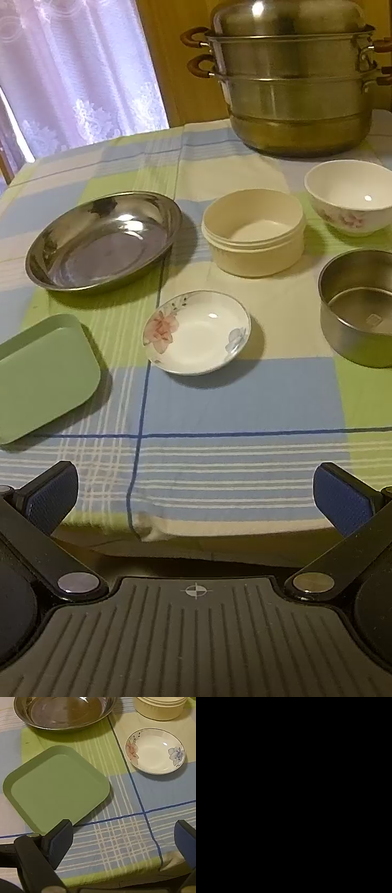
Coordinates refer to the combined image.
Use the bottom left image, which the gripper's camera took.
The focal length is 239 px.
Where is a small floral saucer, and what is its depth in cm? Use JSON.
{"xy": [154, 751], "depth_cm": 43.5}
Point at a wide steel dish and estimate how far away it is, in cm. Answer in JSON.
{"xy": [65, 700], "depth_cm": 50.6}
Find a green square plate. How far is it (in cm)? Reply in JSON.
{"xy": [56, 787], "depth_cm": 37.1}
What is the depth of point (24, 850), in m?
0.084
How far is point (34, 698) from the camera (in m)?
0.492
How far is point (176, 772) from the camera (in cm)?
40.8
